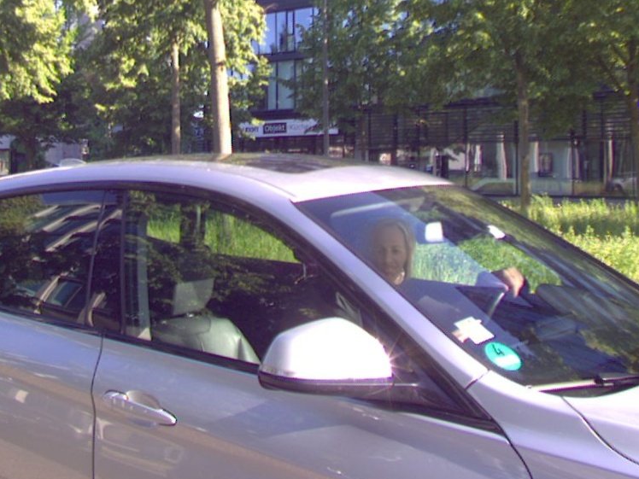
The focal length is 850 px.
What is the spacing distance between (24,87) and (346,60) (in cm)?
1249

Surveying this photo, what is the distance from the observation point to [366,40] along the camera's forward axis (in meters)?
32.3

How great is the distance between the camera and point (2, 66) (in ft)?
94.8

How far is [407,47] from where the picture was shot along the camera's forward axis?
113ft

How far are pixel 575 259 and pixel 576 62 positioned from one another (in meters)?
28.8

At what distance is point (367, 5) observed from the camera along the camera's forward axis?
33.0m

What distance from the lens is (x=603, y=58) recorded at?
31310 mm

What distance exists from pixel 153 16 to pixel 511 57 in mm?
9524

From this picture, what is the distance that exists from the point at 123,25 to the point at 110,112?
473 inches

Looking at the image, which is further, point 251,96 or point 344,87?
point 251,96

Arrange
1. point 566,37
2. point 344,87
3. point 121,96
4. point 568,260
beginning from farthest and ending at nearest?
point 121,96
point 344,87
point 566,37
point 568,260

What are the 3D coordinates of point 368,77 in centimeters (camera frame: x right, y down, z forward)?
(190, -638, 3501)

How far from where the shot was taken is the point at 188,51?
2713cm

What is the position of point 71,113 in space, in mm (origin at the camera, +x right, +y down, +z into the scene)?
(-13325, -6524, 44283)

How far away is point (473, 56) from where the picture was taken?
1951 cm

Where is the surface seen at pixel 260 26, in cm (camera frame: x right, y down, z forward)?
(-186, -656, 2683)

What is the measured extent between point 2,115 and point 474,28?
3057 centimetres

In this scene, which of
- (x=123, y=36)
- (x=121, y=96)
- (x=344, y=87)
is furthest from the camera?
(x=121, y=96)

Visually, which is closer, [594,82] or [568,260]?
[568,260]

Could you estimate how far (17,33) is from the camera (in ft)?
92.0

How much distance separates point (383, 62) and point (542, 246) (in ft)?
100

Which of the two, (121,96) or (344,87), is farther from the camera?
(121,96)

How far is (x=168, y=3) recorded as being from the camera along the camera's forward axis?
23446 mm
